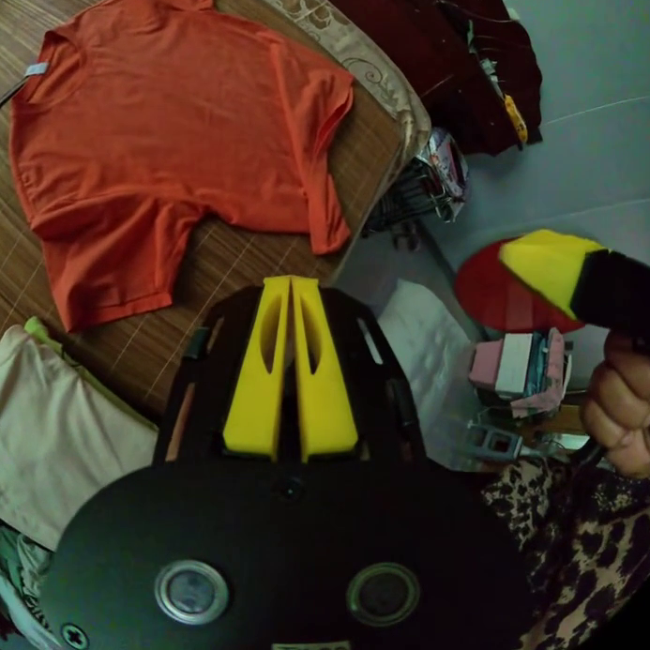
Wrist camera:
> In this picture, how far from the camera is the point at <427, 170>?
Roughly 47.2 inches.
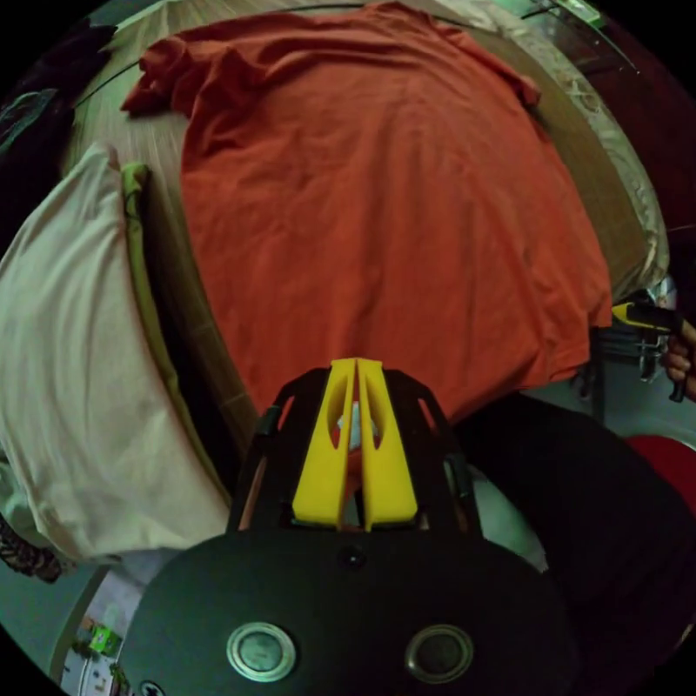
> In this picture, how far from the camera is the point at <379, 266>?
Roughly 11.5 inches.
